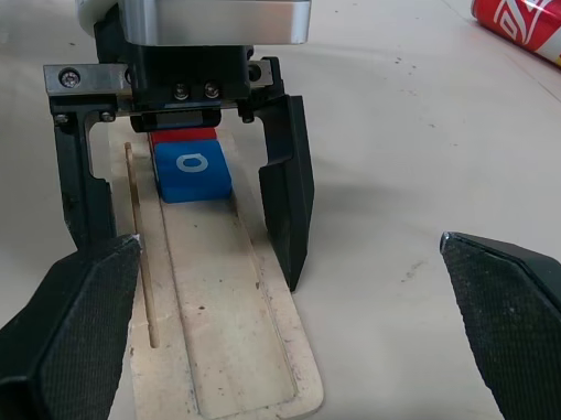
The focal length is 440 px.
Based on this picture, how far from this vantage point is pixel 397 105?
0.269m

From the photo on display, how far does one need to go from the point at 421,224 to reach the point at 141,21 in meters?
0.153

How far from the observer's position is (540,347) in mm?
71

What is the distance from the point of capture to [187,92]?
0.133 m

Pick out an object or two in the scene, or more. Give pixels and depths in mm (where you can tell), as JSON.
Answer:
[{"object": "red block", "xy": [181, 137]}, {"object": "blue block", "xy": [192, 169], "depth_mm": 190}]

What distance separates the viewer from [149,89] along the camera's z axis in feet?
0.421

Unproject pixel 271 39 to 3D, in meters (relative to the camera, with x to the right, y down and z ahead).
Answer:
(-0.002, -0.037, 0.093)

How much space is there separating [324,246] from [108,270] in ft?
0.381

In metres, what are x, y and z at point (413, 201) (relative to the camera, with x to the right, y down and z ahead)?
(0.063, -0.004, 0.210)

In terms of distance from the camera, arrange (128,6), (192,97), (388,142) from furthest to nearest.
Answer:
(388,142) → (192,97) → (128,6)

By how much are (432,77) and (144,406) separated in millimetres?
269

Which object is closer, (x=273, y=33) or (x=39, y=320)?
(x=39, y=320)

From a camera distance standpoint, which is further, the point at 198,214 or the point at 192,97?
the point at 198,214

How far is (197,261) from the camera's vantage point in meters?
0.168

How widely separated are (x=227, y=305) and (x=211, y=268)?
0.017m

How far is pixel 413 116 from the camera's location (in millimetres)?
262

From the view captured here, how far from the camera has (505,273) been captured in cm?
7.9

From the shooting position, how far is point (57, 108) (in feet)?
0.422
